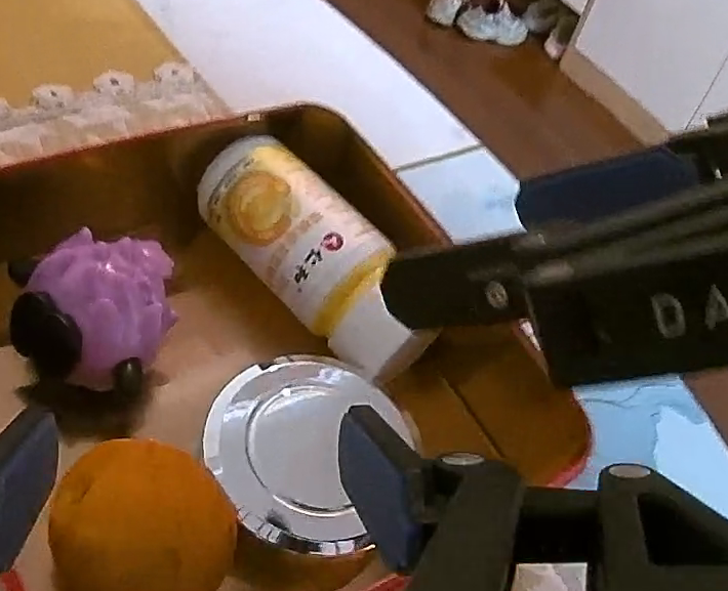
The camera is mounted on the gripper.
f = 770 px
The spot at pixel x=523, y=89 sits 1956 millimeters from the camera.
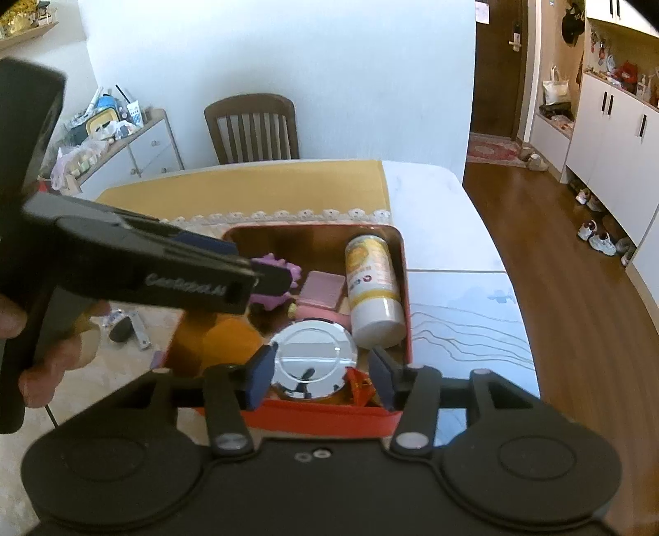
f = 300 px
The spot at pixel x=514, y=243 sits 1413 millimeters from the camera.
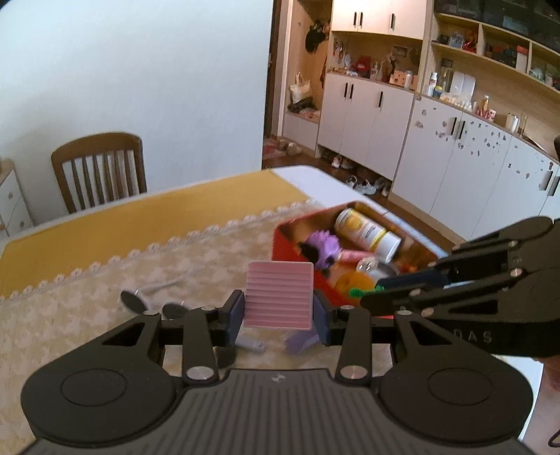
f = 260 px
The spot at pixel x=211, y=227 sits 434 millimeters from the camera.
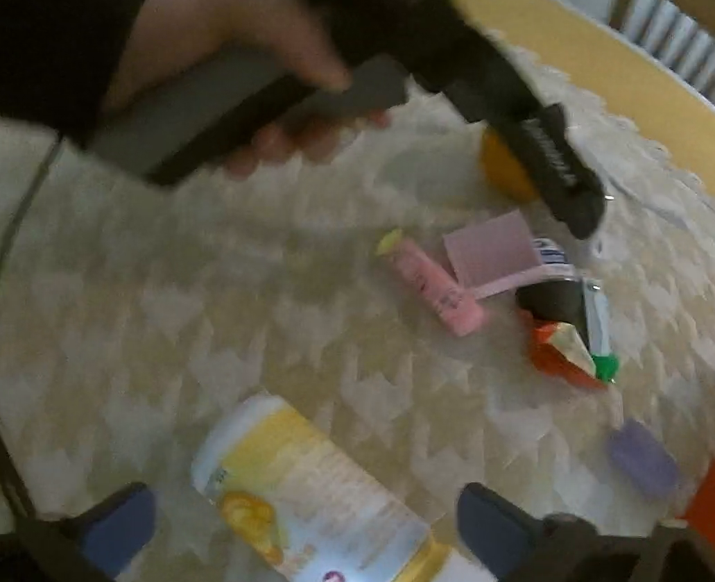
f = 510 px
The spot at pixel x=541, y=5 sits 495 millimeters from the camera.
